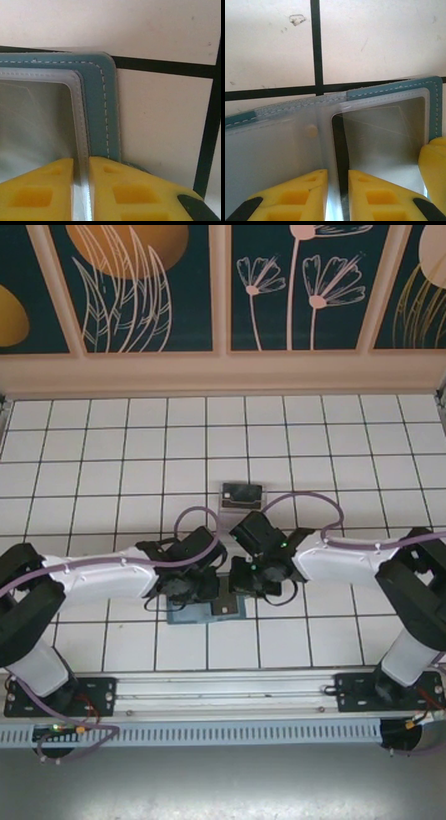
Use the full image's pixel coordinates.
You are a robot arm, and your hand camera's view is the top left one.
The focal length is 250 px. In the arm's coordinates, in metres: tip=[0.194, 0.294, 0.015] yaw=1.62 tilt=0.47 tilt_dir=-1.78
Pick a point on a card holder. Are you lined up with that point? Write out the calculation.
Card holder: at (99, 95)
Where the gripper would land: (82, 170)
Gap right in the picture ≈ 0.006 m
Gap up in the picture ≈ 0.031 m
Picture right, in the arm's axes = (cos(yaw), sin(yaw)) = (cos(1.62), sin(1.62)) = (-0.049, 0.999)
Picture up, in the arm's axes = (-sin(yaw), cos(yaw)) = (-0.999, -0.049)
Move = gap right * picture right + gap up * picture up = 0.006 * (-0.049, 0.999) + 0.031 * (-0.999, -0.049) = (-0.031, 0.004) m
Goal = tip + move = (0.194, 0.294) + (-0.031, 0.004) = (0.163, 0.298) m
Length of the move = sqrt((-0.031)^2 + 0.004^2) = 0.031 m
Lined up (within 0.02 m)? 0.031 >= 0.02, so no
